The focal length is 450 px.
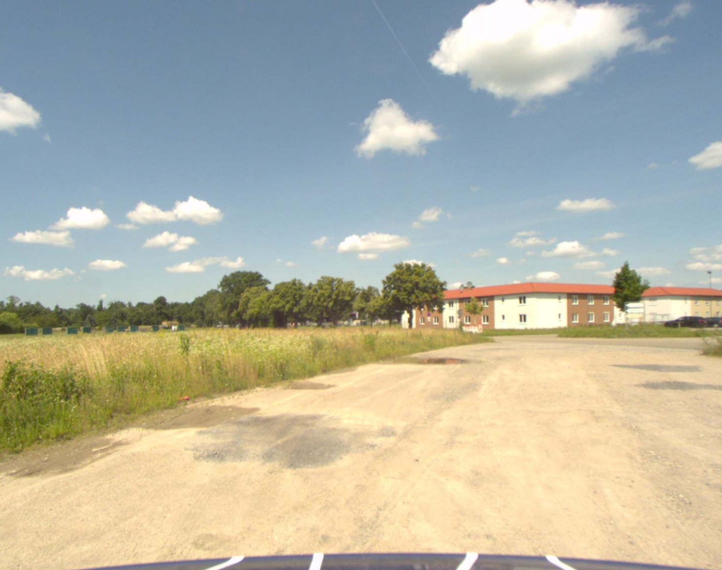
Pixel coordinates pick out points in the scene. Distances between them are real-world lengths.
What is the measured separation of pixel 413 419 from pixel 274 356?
21.9 feet

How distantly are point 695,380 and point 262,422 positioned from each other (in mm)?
10616

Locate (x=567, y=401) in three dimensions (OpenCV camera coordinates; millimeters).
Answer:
(4047, 2326, 9250)

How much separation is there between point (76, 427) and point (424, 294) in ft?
179

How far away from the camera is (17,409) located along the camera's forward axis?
6.65 m

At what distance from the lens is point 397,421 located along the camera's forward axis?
787 centimetres

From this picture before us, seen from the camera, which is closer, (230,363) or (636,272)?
(230,363)

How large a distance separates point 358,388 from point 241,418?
4.01 meters

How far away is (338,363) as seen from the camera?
1613 centimetres

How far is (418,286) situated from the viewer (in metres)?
62.1

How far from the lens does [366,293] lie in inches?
2850

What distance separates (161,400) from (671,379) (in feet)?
40.1

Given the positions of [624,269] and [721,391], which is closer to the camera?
[721,391]

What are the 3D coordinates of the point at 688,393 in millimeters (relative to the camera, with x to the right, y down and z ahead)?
(6717, 2285, 9941)

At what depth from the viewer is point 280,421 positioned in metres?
7.77

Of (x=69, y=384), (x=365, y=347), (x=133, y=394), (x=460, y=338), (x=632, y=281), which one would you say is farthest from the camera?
(x=632, y=281)

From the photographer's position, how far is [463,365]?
1775 centimetres

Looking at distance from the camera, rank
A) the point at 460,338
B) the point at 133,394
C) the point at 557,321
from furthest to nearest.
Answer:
the point at 557,321
the point at 460,338
the point at 133,394

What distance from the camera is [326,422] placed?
7828mm

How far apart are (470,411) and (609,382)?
523cm

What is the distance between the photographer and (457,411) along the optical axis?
850 cm

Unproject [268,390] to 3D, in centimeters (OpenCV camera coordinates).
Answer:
(-230, 261, 1086)

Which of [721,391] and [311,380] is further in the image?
[311,380]
